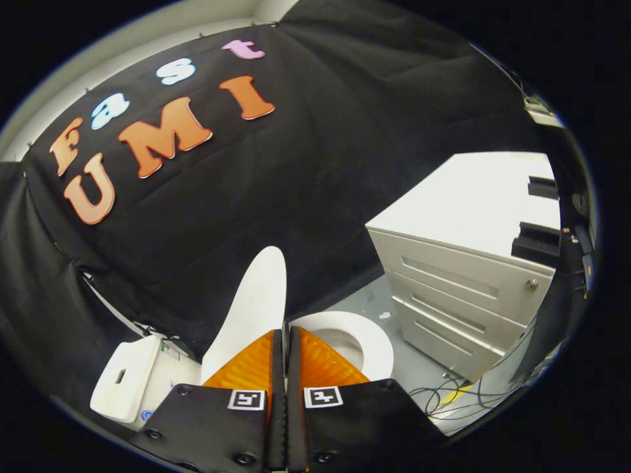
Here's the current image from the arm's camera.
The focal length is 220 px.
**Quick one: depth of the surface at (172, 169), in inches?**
~30.1 in

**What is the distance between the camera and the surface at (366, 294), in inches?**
~49.6 in

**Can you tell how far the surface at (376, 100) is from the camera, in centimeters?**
~92.1 cm

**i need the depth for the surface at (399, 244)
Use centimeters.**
~42.5 cm

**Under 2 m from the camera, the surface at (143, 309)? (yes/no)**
Yes

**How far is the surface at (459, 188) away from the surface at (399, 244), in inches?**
~9.3 in

